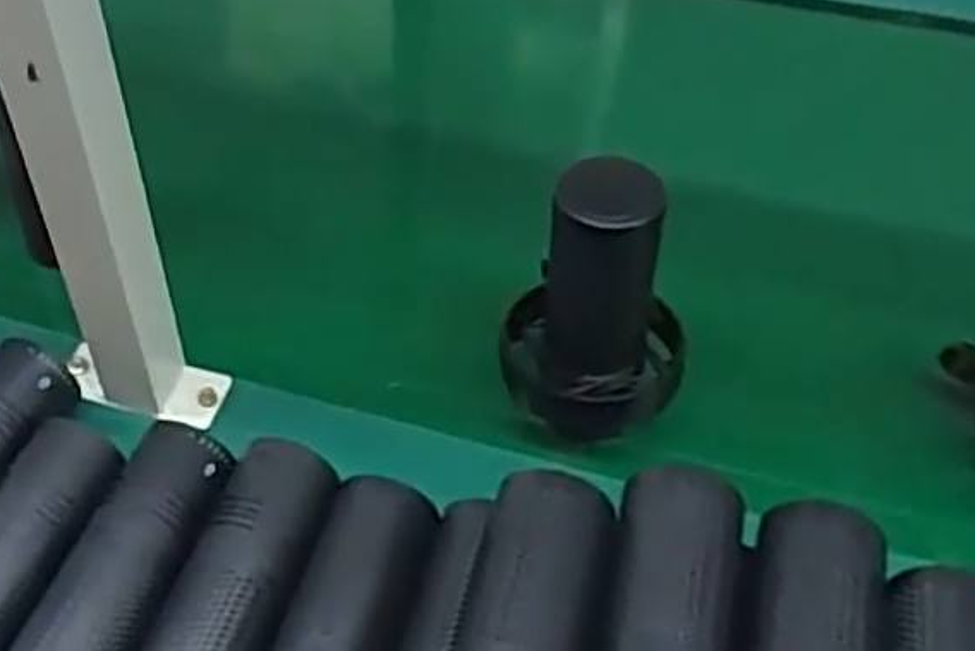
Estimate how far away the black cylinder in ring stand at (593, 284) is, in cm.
60.6
